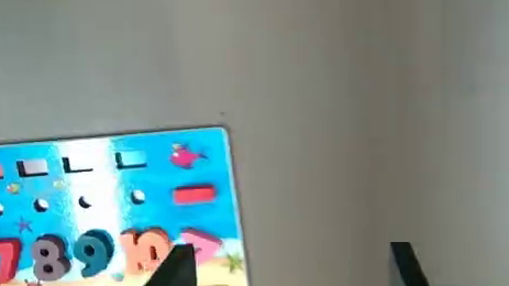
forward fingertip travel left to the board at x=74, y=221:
0.194 m
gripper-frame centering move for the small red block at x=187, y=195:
0.100 m left, then 0.042 m down
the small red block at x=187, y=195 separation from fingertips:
0.216 m
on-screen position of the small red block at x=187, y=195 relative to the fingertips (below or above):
above
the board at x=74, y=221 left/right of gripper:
left
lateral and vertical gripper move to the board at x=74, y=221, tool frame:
0.199 m left, then 0.069 m down
